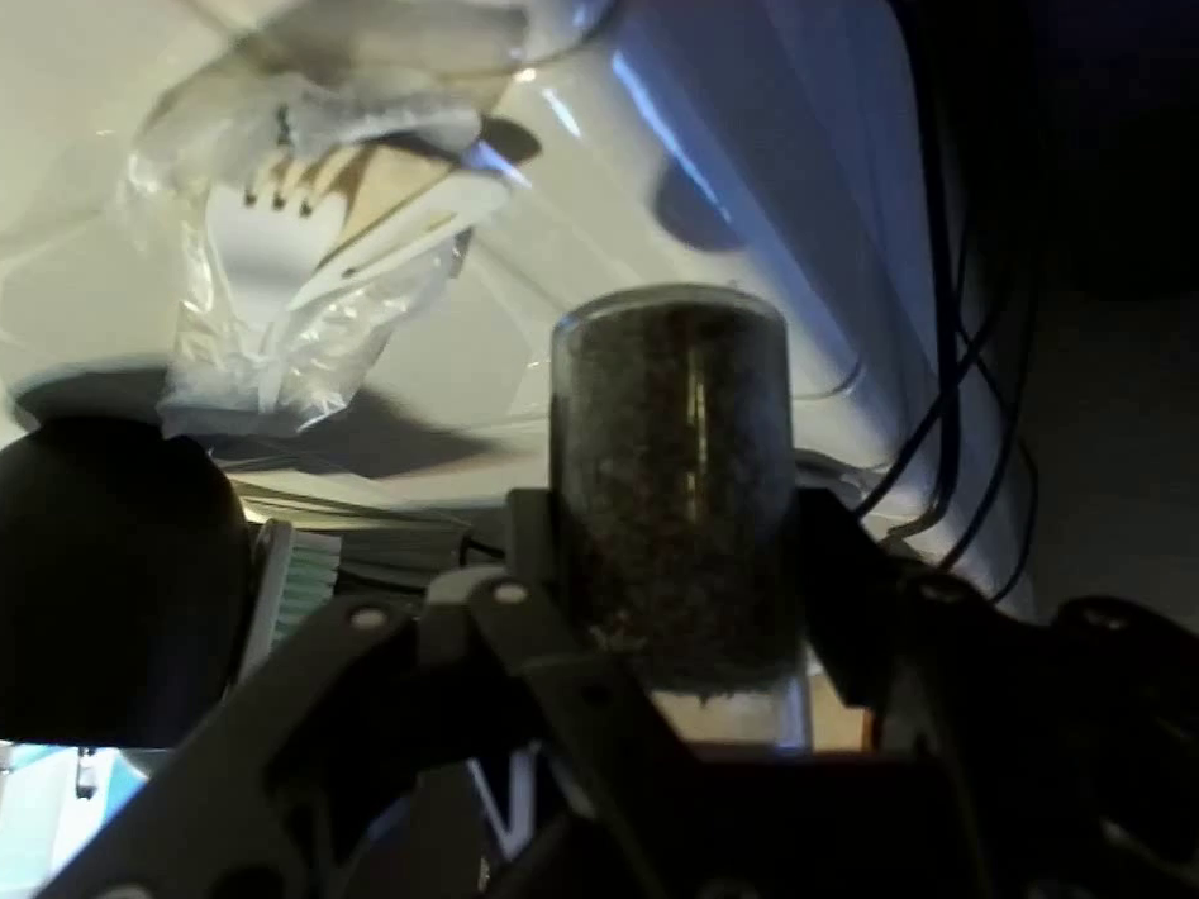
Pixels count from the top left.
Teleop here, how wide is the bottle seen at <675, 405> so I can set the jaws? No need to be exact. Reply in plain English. To grasp the bottle seen at <675, 405>, the gripper must open about 4 centimeters.
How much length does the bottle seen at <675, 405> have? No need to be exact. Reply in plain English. Measured along its longest side, the bottle seen at <675, 405> is about 6 centimeters.
